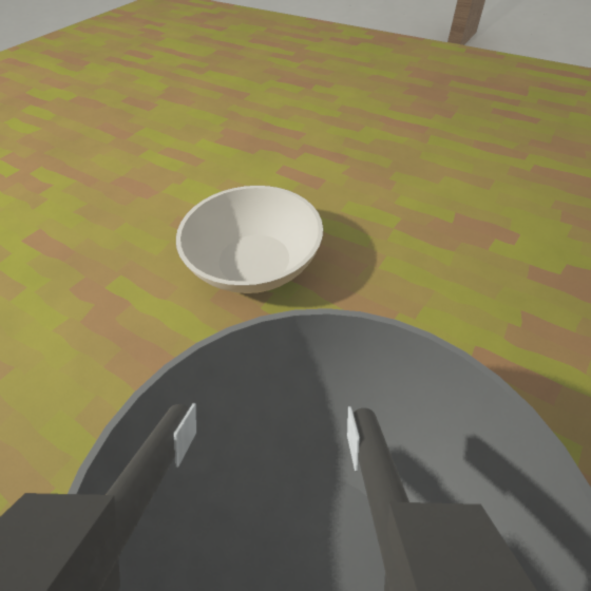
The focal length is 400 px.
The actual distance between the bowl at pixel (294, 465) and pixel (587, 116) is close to 47 cm.
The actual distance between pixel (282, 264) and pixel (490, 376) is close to 17 cm.
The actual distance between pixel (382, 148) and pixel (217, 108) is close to 20 cm.
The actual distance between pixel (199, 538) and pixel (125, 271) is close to 19 cm.
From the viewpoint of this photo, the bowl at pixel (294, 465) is 20 cm away.
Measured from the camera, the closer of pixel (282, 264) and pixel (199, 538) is pixel (199, 538).
